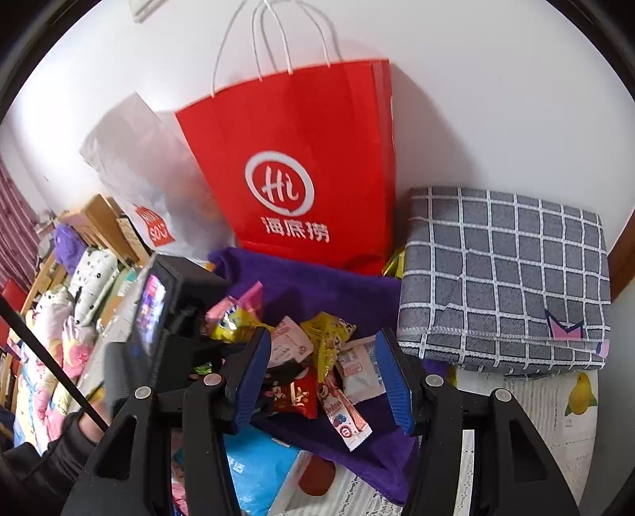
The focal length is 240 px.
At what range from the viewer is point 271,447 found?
0.17 metres

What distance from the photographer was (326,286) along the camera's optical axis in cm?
32.9

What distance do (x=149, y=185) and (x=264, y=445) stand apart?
35.4 centimetres

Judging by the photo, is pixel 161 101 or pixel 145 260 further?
pixel 145 260

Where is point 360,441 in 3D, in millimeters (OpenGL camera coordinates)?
(35, -157, -182)

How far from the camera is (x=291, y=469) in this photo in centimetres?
15.7

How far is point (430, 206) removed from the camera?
0.30 m

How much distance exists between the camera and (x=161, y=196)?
0.29 meters

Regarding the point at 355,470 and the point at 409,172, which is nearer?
the point at 355,470

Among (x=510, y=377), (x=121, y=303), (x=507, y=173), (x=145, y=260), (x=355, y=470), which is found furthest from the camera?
(x=145, y=260)

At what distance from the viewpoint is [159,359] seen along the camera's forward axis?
0.367 ft

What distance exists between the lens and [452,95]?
198 mm

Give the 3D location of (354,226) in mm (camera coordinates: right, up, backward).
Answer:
(35, 48, -265)

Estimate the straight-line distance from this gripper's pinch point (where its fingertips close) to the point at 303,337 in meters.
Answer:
0.13

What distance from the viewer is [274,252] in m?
0.35

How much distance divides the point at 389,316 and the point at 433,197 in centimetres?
17.2

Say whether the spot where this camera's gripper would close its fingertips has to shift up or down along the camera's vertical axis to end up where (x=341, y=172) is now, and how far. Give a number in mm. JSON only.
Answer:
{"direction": "up", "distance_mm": 128}

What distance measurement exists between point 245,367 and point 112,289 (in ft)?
3.82

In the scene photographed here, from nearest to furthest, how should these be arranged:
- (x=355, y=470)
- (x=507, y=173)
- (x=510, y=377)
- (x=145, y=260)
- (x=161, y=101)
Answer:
1. (x=355, y=470)
2. (x=510, y=377)
3. (x=507, y=173)
4. (x=161, y=101)
5. (x=145, y=260)

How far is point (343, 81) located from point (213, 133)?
0.15 meters

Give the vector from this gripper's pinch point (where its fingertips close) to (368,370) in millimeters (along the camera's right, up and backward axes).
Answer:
(48, -70, -111)

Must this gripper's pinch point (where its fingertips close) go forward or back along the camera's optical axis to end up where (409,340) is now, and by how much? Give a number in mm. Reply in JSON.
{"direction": "forward", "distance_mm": 100}

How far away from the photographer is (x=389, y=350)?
0.298 ft

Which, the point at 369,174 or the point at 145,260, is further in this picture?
the point at 145,260

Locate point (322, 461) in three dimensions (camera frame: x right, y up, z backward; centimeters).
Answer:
(0.0, -20.0, -19.9)

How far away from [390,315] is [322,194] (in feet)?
0.53

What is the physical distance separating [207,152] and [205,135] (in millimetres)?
23
